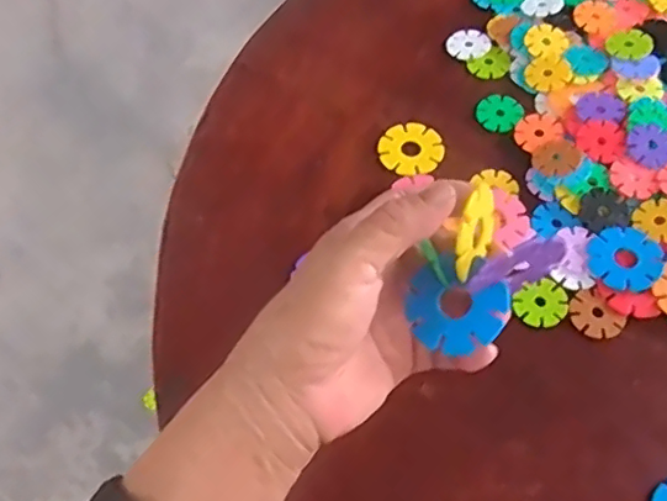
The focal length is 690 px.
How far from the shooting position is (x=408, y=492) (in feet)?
1.155

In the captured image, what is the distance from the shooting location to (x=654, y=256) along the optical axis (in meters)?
0.406

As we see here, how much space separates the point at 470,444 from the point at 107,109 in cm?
97.0

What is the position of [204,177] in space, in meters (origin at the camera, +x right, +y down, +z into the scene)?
(-0.086, -0.049, 0.458)

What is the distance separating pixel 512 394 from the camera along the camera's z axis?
1.241 feet

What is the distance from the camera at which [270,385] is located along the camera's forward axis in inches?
10.31

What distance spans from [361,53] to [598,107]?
0.174m

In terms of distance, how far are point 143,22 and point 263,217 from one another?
95.9 centimetres

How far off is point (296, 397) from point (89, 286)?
840mm

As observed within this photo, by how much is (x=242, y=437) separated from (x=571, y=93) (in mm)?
341

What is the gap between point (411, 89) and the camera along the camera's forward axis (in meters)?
0.493

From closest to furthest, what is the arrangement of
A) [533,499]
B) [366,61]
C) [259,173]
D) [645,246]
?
[533,499] < [645,246] < [259,173] < [366,61]

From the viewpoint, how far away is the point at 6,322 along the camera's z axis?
101.3 cm

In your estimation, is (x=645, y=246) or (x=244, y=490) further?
(x=645, y=246)

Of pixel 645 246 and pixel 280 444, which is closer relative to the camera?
pixel 280 444

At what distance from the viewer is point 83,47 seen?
1.257m

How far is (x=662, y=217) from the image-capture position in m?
0.417

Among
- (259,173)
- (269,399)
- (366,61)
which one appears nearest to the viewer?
(269,399)

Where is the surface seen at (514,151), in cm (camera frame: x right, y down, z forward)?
(12.2, -6.7, 45.9)

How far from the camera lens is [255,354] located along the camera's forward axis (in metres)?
0.265

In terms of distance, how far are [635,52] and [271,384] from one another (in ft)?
1.224

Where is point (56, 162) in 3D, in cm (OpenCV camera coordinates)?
(-44.6, -14.2, 112.3)

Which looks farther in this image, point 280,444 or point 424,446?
point 424,446
